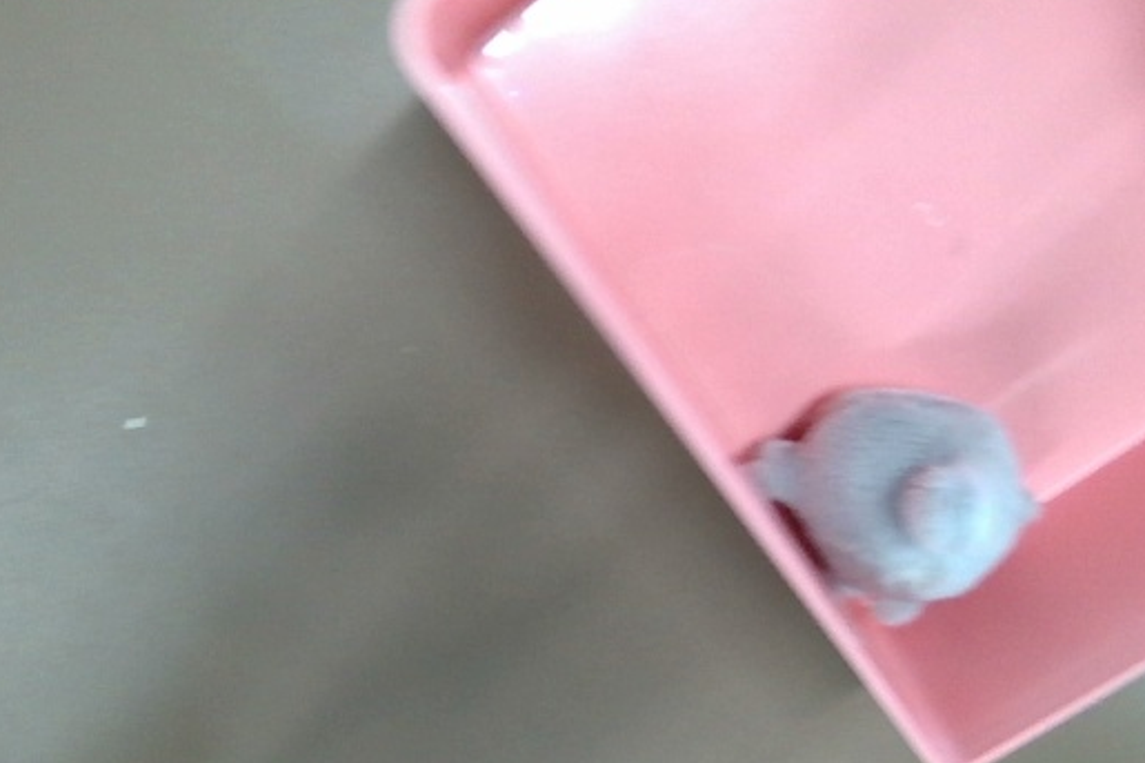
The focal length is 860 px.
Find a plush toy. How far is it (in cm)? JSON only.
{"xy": [905, 488], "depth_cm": 31.2}
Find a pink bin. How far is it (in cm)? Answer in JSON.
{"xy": [999, 187], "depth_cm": 33.2}
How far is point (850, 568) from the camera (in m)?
0.344
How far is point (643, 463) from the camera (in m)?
0.368
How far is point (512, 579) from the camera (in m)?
0.386
